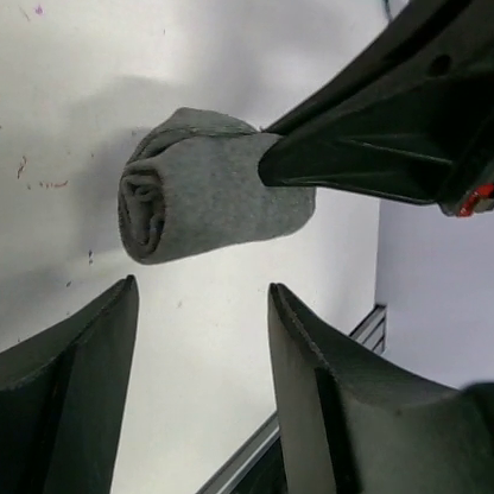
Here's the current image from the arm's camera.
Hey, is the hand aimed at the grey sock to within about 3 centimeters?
Yes.
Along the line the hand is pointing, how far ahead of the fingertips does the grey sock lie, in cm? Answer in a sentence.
The fingertips would come level with the grey sock after a forward move of 3.0 centimeters.
